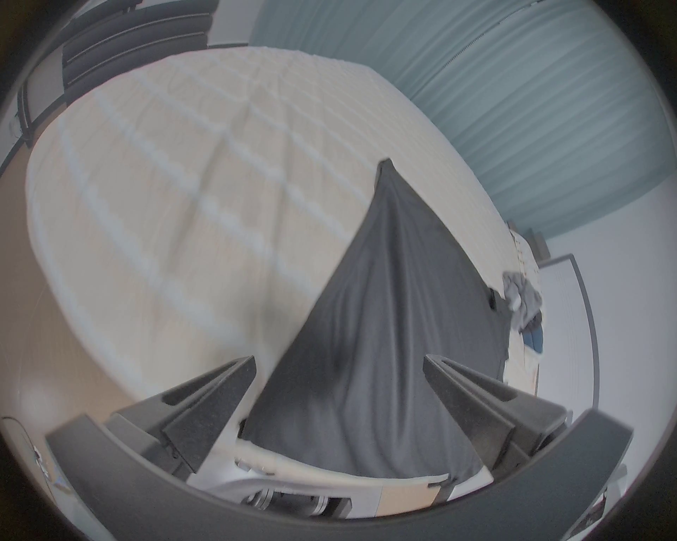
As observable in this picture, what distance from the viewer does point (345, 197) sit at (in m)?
0.224

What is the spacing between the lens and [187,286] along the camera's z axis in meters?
0.116

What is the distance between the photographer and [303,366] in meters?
0.139

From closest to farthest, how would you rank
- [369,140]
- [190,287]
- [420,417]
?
[190,287] → [420,417] → [369,140]

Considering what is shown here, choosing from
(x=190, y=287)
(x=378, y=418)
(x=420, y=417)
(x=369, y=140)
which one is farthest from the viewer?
(x=369, y=140)

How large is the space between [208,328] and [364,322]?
13.9cm

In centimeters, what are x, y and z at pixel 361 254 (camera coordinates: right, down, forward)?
(2.6, -1.8, 20.3)

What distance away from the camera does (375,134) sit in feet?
1.083

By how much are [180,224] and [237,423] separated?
16.7cm

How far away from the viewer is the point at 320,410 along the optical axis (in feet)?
0.437

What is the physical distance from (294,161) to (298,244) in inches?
4.37

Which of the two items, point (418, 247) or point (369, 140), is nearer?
point (418, 247)

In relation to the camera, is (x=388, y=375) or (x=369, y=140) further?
(x=369, y=140)

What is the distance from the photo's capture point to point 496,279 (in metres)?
0.482

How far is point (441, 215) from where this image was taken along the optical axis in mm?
362

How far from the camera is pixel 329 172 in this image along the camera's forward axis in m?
0.222

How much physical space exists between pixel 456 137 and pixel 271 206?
1622mm

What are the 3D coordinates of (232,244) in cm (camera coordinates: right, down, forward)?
(-8.9, -2.2, 14.2)

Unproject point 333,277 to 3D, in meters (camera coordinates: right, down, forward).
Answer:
(-0.005, 0.007, 0.178)

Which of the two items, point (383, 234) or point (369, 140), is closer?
point (383, 234)

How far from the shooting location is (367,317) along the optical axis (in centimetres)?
18.3

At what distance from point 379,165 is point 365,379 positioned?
320 millimetres

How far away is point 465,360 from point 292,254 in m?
0.321
